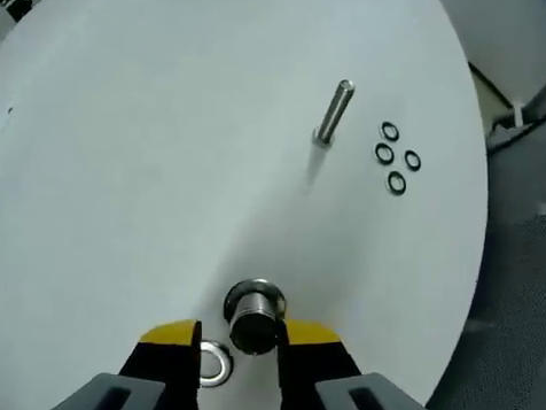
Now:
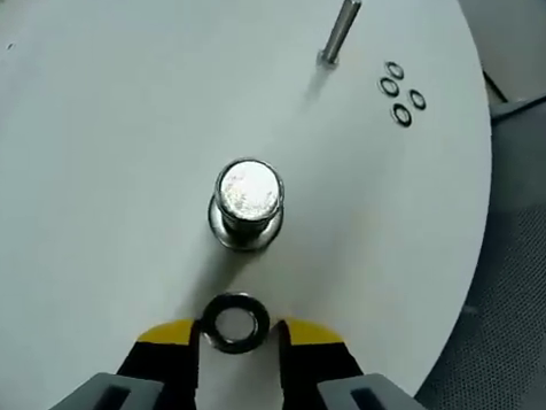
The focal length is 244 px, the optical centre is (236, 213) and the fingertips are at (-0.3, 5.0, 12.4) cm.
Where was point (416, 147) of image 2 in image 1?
[412, 211]
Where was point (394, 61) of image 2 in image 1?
[388, 121]
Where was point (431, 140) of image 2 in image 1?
[427, 200]
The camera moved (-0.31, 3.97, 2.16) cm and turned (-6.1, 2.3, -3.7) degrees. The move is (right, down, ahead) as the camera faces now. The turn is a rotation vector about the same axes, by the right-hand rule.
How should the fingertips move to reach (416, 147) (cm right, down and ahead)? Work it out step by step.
Same point in image 1: (412, 211)
Lens distortion: too large to triangulate
Estimated depth ≈ 13.6 cm
Right of the camera ≈ 13.1 cm
Down from the camera ≈ -4.8 cm
From the fingertips = (right, down, depth) - fingertips = (13.1, -4.8, 13.6) - (-0.3, 5.0, 12.4) = (13.4, -9.8, 1.2) cm
Is that point where the fingertips would close? no
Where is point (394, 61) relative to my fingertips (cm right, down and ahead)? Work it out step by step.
Same point in image 1: (388, 121)
Lens distortion: too large to triangulate
Estimated depth ≈ 14.6 cm
Right of the camera ≈ 13.6 cm
Down from the camera ≈ -13.1 cm
From the fingertips = (right, down, depth) - fingertips = (13.6, -13.1, 14.6) - (-0.3, 5.0, 12.4) = (13.9, -18.1, 2.2) cm
Is that point where the fingertips would close? no
